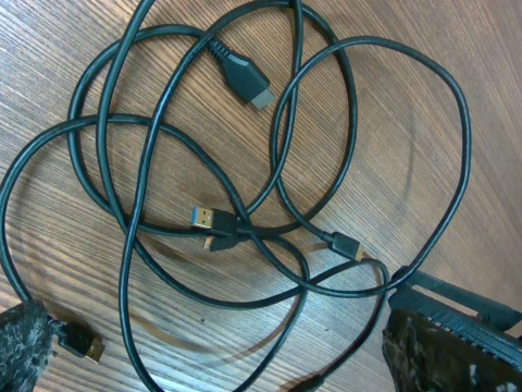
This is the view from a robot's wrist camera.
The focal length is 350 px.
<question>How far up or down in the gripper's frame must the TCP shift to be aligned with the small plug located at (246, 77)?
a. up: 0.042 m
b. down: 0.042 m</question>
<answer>a</answer>
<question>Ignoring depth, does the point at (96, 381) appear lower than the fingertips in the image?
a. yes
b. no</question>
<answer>a</answer>
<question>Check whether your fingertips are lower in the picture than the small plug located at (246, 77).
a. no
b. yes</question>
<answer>b</answer>
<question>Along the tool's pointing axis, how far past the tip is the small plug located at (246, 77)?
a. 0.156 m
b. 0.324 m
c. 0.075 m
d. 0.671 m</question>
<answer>a</answer>
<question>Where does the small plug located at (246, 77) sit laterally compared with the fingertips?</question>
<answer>Right: 0.016 m</answer>
